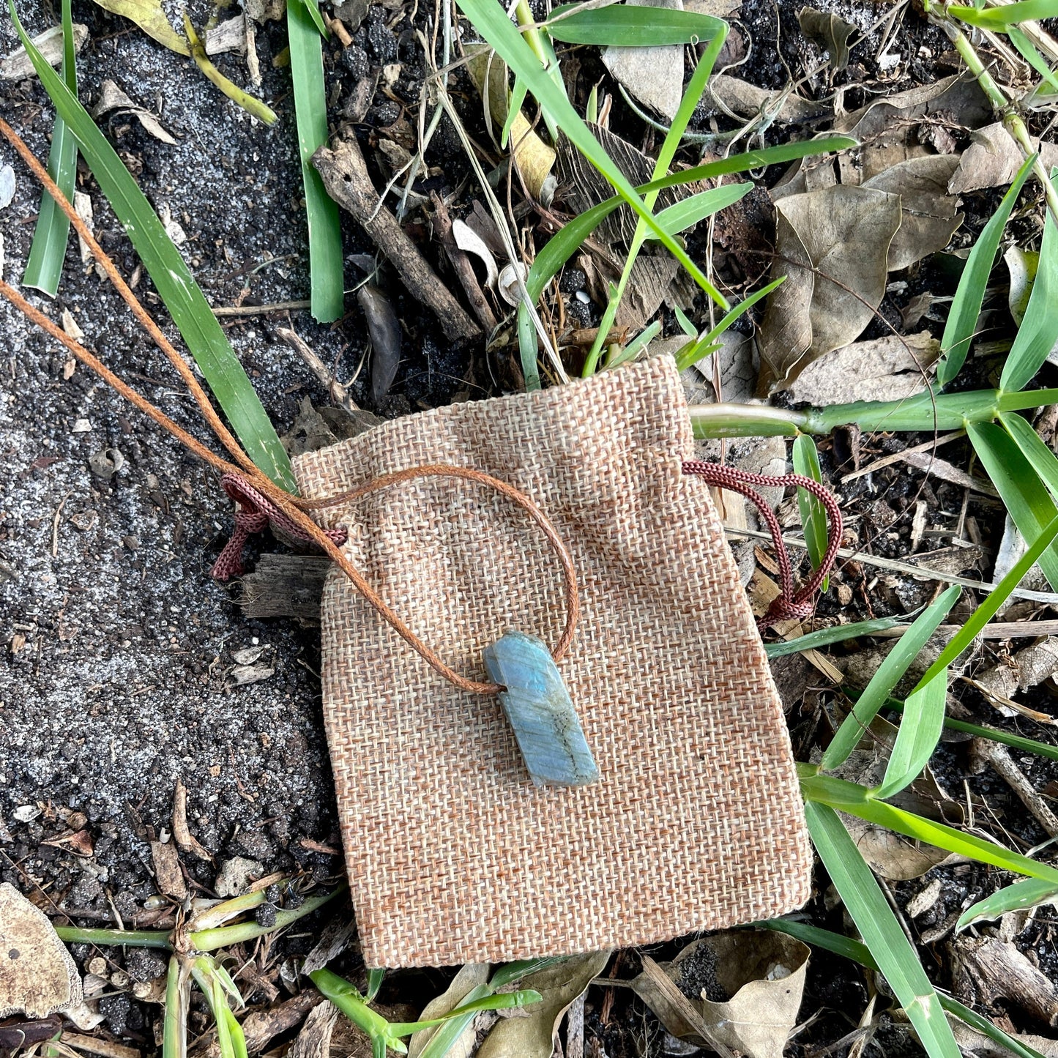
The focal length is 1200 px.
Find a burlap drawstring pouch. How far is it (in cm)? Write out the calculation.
Position in the image: (617, 671)
Endpoints: (503, 400), (596, 946)
Apparent span = √((596 - 503)² + (946 - 400)²) = 554 px
Real span ≈ 10.6 cm
Distance = focal length × real span / apparent span = 1200 × 10.6 / 554 = 23.0 cm
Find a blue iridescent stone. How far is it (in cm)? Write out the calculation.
Position in the image: (539, 711)
Endpoints: (506, 634), (573, 785)
Apparent span = √((573 - 506)² + (785 - 634)²) = 165 px
Real span ≈ 3.1 cm
Distance = focal length × real span / apparent span = 1200 × 3.1 / 165 = 22.5 cm
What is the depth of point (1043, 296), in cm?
25.2
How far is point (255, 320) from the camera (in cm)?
24.8
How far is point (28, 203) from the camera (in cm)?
23.7
